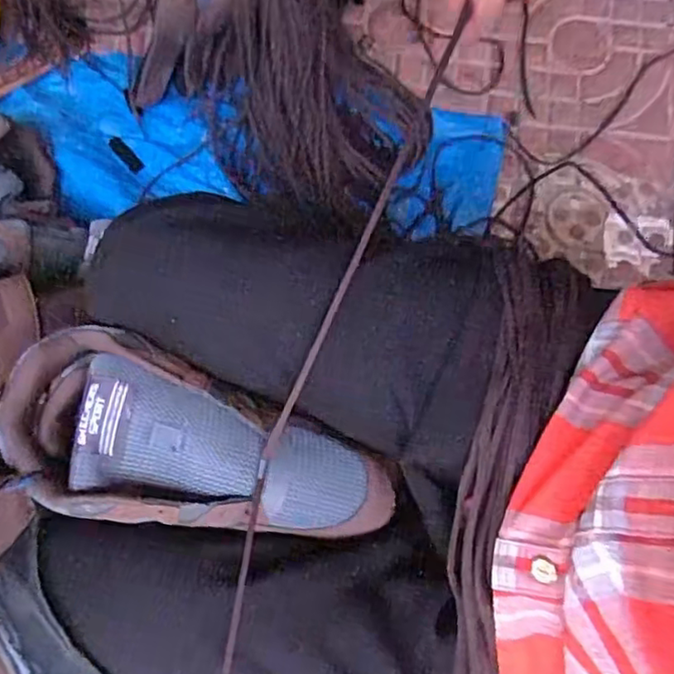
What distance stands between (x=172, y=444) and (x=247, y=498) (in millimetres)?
53

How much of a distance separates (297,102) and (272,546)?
574mm

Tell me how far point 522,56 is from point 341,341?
67.6cm

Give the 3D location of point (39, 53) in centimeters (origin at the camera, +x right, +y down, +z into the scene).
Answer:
(-38.8, -36.6, 82.2)

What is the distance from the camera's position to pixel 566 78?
910 mm

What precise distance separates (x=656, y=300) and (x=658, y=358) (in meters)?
0.030

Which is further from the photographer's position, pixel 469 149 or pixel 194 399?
pixel 469 149

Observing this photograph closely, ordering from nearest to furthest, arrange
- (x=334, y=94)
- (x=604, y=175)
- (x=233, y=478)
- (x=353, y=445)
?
(x=233, y=478), (x=353, y=445), (x=334, y=94), (x=604, y=175)

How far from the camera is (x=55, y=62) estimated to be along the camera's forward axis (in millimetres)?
808

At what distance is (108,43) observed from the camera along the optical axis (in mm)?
833

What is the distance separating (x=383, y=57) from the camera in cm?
85.0

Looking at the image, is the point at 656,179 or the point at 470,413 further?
the point at 656,179

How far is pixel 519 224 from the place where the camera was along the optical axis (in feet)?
2.766

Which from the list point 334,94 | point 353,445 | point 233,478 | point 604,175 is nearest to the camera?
point 233,478

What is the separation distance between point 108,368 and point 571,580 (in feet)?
0.842

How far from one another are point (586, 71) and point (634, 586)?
833 mm

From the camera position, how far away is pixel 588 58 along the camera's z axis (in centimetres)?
92.3

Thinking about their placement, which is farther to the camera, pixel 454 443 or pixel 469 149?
pixel 469 149

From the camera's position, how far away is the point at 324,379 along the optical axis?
0.398 m

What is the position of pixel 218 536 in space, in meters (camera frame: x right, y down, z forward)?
(-0.072, 0.121, 0.370)

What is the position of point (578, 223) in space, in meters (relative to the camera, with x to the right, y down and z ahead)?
(0.309, -0.142, 0.849)

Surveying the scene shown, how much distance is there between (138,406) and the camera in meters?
0.342

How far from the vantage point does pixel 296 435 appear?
0.389 meters
